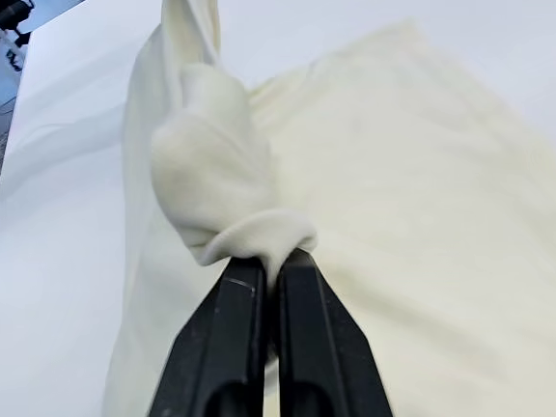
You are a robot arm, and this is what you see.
### Need depth of point [224, 190] from the camera.
approximately 3.5 inches

### Say the depth of point [289, 75].
approximately 11.8 inches

### I'm trying to tell which is farther from the camera, point [282, 129] or point [203, 253].
point [282, 129]

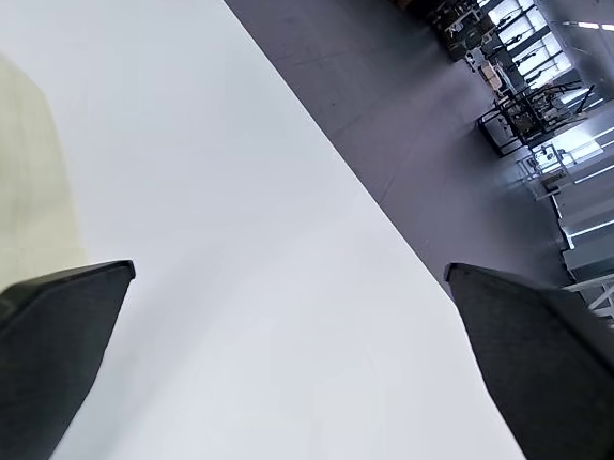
### Need depth of point [194, 341] from the camera.
approximately 5.6 inches

### Say the depth of point [44, 385].
approximately 2.3 inches

### I'm trying to tell which is farther from the camera, point [326, 376] or point [15, 77].
point [326, 376]

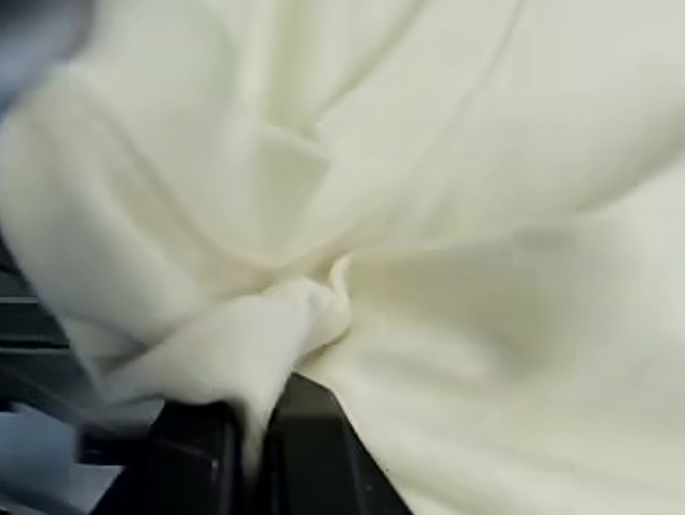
### Need depth of point [139, 337] from the camera.
approximately 2.9 inches

### Say the depth of point [373, 470].
approximately 2.7 inches

### I'm trying to tell which is farther from the camera, point [244, 329] or point [422, 401].
point [422, 401]

